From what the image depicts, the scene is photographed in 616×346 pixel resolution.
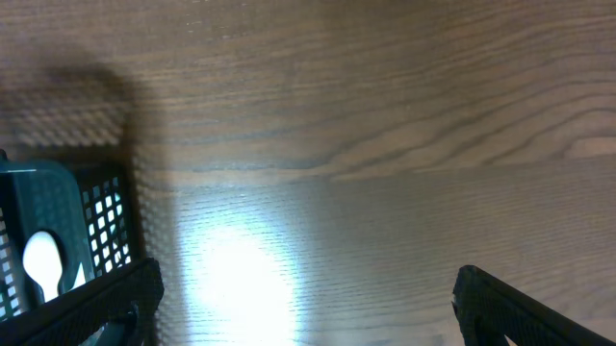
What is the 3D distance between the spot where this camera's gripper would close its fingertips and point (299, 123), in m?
0.202

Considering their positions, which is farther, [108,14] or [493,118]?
[493,118]

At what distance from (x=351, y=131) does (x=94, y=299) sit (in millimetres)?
241

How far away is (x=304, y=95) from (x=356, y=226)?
0.133m

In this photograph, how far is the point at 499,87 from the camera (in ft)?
0.911

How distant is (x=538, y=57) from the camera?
27.3 centimetres

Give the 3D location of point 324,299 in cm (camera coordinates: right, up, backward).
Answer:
(2.0, -13.1, -31.9)

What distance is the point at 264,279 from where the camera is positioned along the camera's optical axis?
1.027 feet

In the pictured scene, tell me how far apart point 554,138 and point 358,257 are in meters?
0.215

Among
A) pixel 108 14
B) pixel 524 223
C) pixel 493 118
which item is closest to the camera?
pixel 108 14

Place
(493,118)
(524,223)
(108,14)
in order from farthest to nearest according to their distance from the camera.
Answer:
1. (524,223)
2. (493,118)
3. (108,14)

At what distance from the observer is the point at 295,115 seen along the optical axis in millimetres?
279

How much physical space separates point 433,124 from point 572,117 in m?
0.129

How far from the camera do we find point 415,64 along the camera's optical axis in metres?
0.272

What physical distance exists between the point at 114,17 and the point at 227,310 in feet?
0.953

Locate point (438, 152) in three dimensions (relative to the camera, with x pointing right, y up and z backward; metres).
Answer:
(0.124, 0.018, -0.289)

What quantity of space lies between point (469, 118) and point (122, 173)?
1.045ft

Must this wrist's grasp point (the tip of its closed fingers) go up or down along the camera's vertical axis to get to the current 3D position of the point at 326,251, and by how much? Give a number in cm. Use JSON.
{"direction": "down", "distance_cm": 4.4}

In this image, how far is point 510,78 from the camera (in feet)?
0.905

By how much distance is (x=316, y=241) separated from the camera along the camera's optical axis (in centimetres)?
30.5

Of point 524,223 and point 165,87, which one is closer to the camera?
point 165,87

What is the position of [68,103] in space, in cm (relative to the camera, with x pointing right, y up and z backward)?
(-20.8, 6.0, -27.3)

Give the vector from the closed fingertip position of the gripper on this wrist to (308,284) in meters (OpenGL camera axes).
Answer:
(0.004, -0.080, -0.221)

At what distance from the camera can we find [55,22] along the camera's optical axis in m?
0.258

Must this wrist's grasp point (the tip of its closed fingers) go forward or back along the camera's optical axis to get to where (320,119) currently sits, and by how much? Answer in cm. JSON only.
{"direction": "forward", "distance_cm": 18.6}

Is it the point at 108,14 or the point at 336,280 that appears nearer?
the point at 108,14

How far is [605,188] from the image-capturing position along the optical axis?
0.300 m
